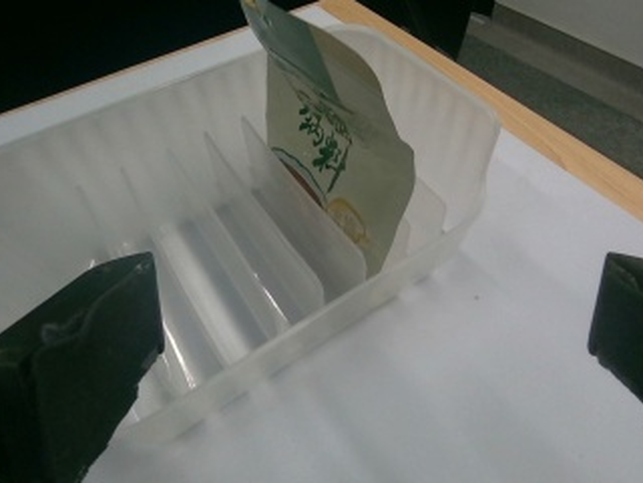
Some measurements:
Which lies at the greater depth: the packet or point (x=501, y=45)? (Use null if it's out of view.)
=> Point (x=501, y=45)
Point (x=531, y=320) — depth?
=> About 9.6 inches
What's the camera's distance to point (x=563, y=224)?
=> About 11.2 inches
